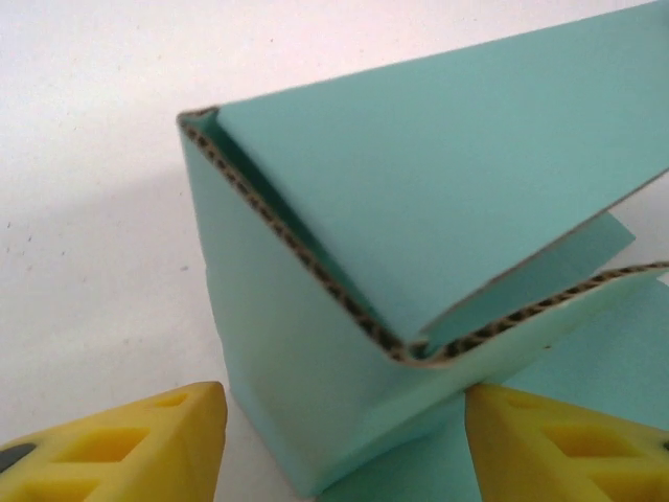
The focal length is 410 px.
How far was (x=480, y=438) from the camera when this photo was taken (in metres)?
0.08

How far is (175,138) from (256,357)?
0.414 feet

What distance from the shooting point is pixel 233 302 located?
0.08m

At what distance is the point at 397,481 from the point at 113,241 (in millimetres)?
126

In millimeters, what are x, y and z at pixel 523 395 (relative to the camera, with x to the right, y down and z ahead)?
(38, 29, 80)

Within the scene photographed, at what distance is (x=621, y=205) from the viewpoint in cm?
21.4

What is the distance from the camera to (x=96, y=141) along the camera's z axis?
6.63 inches

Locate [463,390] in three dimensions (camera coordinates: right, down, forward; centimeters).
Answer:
(2.9, 3.1, 9.0)

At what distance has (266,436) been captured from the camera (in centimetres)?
11.8

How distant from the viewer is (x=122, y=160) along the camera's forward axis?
16.6cm

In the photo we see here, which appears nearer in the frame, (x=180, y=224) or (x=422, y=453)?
(x=422, y=453)

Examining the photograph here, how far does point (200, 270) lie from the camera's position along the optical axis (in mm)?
148

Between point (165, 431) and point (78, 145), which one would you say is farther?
point (78, 145)

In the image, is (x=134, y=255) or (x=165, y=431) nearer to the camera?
(x=165, y=431)

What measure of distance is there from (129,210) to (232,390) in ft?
0.26

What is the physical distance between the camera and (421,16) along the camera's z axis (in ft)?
0.91

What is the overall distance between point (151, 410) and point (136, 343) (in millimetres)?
61

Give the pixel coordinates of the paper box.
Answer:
(439,188)
